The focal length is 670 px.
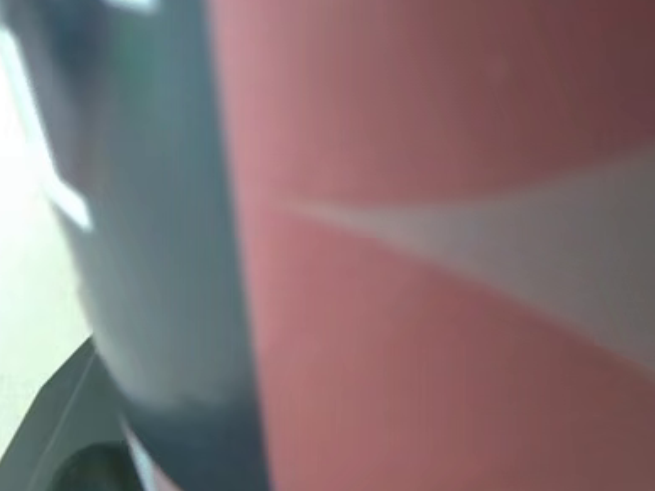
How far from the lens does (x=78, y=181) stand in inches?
2.18

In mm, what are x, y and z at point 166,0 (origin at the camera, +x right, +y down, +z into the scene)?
(-10, -15, 42)

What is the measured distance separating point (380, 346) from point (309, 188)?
1.3 centimetres

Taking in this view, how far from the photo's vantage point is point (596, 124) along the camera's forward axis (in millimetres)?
38

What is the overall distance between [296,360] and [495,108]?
0.083 ft

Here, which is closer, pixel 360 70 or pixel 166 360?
pixel 360 70

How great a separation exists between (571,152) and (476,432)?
24 mm

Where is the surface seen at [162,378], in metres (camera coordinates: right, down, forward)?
(-0.015, 0.012, 0.062)

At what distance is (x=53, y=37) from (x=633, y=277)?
0.043 m

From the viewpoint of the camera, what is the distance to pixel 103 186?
5.3cm

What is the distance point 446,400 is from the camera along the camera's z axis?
0.050 meters

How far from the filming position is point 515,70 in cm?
3.7

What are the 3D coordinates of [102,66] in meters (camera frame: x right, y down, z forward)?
(-0.016, -0.013, 0.047)

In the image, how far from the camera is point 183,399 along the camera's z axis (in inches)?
2.45

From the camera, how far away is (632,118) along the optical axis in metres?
0.037

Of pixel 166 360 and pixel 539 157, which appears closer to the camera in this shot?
pixel 539 157

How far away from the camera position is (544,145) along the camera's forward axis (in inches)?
1.52

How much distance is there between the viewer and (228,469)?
6.4cm
